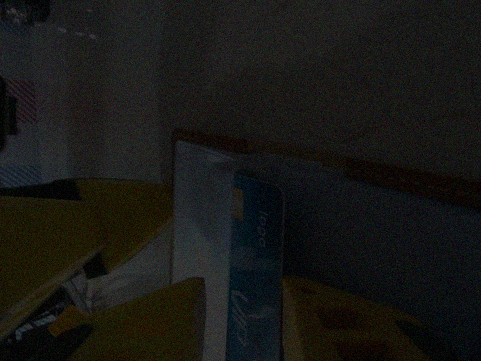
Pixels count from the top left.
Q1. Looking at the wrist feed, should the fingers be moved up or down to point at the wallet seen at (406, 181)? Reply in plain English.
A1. In the picture, up.

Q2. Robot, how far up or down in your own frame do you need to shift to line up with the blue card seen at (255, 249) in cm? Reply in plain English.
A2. The blue card seen at (255, 249) is 1.2 centimeters up.

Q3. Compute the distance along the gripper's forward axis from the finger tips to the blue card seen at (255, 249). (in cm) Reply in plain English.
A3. 0.7 centimeters from the fingertips.

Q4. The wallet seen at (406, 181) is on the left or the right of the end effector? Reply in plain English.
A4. My answer: right.

